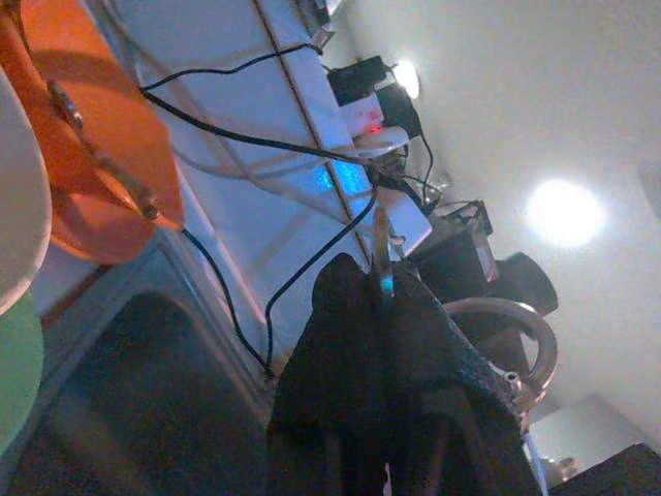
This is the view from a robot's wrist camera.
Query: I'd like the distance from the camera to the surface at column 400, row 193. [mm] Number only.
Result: 488
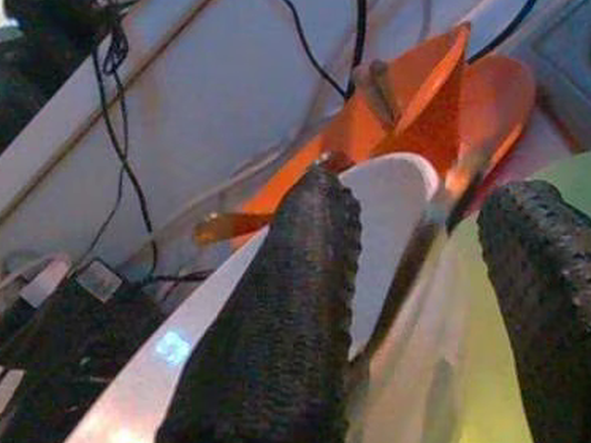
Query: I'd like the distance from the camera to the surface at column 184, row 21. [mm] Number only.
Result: 538
